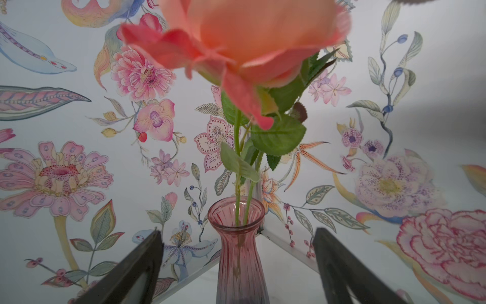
After a horizontal flip of the image, would the vase sit on the left side of the bloom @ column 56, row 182?
Options: yes | no
yes

To get the blue bud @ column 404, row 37 out of the picture by the longest sideways route, do I slide it left or right?
Options: left | right
left

Which of the blue bud or the vase survives longer if the picture is cropped upward from its bottom?
Options: the vase | the blue bud
the blue bud

To tow the blue bud toward the nearer side edge of the picture, do you pull it left?
Options: no | yes
no

If something is placed just right of the bloom in the picture, is it on the side of the bloom that faces the vase?
Options: no | yes
yes

